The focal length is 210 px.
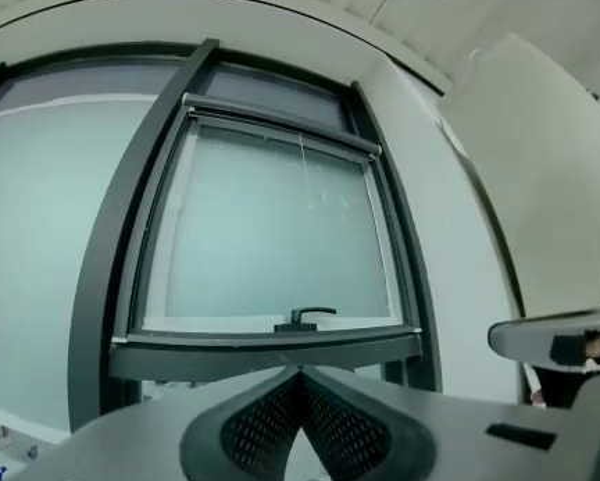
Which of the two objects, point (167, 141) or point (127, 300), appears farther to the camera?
point (167, 141)

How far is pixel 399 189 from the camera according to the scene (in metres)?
0.81

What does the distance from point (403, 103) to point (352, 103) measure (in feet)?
1.53

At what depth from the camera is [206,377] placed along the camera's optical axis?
35.5 cm

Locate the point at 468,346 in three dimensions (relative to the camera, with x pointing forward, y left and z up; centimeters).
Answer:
(45.8, -49.0, -28.9)

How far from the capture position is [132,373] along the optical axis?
30.0 centimetres

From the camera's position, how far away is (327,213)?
75.7cm

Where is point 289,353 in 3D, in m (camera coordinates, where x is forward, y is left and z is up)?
(0.440, 0.024, -0.262)

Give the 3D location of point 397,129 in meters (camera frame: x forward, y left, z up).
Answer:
(0.882, -0.445, 0.518)

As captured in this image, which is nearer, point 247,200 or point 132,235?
point 132,235

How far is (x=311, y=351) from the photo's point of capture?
0.46 meters

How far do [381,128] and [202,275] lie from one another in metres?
1.07

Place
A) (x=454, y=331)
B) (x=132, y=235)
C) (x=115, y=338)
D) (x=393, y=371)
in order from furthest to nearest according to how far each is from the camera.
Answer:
1. (x=393, y=371)
2. (x=454, y=331)
3. (x=132, y=235)
4. (x=115, y=338)

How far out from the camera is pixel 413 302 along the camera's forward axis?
0.62 meters

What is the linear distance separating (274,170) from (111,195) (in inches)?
20.40

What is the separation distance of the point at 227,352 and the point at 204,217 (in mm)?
380

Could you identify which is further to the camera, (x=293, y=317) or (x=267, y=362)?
(x=293, y=317)

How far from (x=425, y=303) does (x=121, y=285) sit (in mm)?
838

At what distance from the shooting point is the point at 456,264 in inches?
22.04

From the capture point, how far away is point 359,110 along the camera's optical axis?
1.14 m

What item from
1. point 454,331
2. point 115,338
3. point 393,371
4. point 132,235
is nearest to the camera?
point 115,338

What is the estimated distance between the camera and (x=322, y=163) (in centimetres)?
87.2

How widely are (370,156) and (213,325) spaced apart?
0.90m
